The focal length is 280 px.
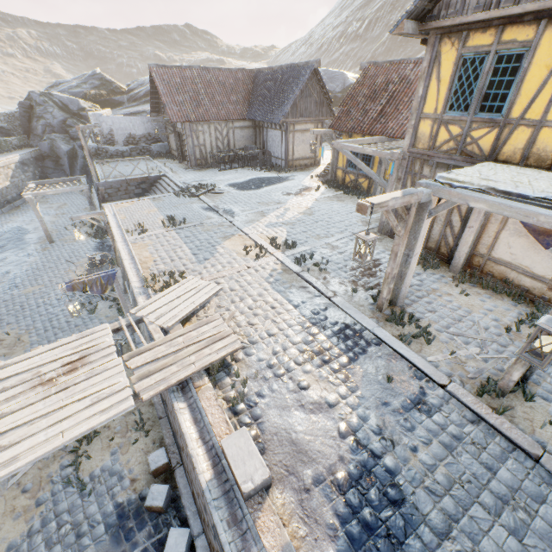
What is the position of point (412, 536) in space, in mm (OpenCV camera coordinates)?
(1683, 3202, 3398)

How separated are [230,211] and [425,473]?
11223mm

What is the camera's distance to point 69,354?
212 inches

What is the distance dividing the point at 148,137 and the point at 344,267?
72.2 ft

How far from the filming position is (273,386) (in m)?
5.12

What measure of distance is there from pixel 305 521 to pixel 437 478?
197cm

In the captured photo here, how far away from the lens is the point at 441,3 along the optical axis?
675cm

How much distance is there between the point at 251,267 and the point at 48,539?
7577 mm

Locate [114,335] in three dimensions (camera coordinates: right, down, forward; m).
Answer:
(-6.24, 2.31, 10.65)

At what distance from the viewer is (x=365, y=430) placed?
4.45m

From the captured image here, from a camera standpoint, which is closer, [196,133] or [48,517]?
[48,517]

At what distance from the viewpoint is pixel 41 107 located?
2612cm

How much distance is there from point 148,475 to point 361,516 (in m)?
5.61

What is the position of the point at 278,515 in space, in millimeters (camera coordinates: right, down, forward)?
(28, 3089, 3562)

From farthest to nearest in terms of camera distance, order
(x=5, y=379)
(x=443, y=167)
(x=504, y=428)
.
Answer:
1. (x=443, y=167)
2. (x=5, y=379)
3. (x=504, y=428)

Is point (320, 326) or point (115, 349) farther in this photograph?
point (320, 326)

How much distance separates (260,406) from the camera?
15.7 feet

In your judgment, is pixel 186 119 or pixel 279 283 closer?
pixel 279 283

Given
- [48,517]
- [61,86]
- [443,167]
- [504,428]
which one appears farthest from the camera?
[61,86]

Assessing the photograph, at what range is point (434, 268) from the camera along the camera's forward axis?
8461mm

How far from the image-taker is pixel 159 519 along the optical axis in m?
6.07

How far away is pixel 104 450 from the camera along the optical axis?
724 cm

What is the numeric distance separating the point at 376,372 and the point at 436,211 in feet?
11.2
